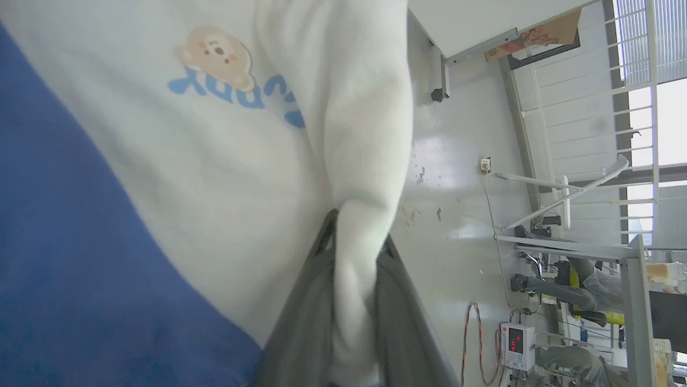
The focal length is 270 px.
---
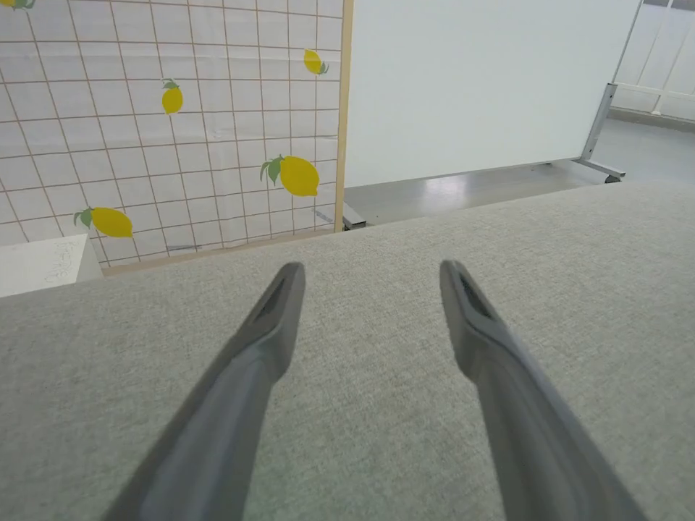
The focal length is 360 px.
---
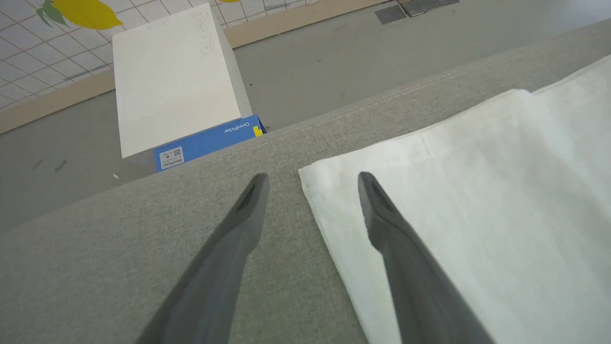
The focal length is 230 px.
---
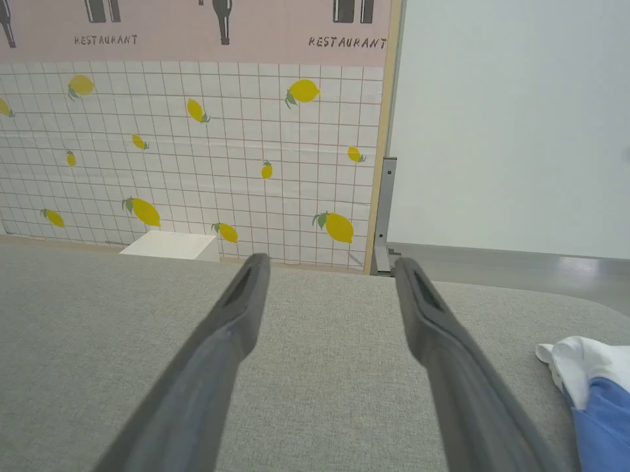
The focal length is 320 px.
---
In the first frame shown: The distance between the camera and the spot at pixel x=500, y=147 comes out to 1.93 m.
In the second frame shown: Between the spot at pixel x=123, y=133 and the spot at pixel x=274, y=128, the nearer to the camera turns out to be the spot at pixel x=123, y=133.
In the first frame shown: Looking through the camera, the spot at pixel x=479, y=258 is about 1.37 m away.
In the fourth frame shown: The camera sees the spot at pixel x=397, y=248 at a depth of 1.14 m.
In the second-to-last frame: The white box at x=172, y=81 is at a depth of 0.45 m.
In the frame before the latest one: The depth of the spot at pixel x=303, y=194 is 0.15 m.
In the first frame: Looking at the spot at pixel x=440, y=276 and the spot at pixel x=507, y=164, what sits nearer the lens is the spot at pixel x=440, y=276.
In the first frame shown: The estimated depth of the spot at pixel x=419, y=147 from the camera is 1.03 m.
